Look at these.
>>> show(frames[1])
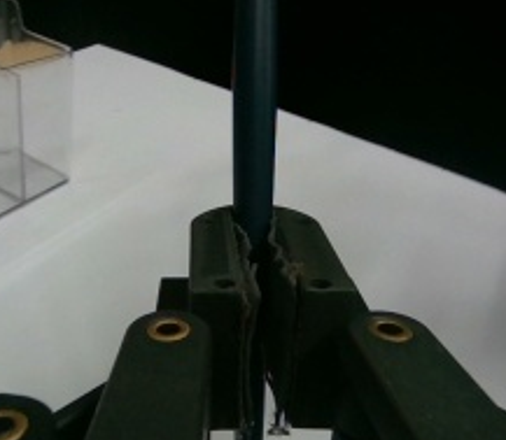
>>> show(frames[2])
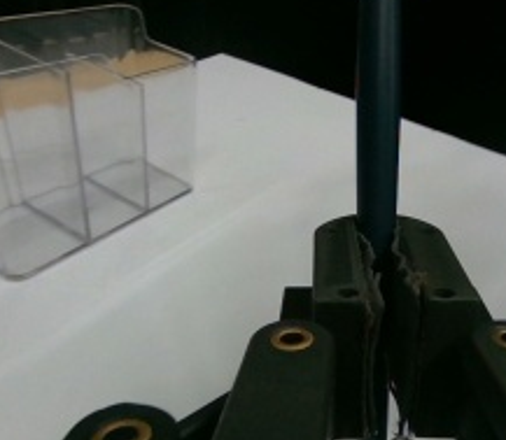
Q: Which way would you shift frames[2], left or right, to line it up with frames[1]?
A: left
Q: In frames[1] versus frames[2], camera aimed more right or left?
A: right
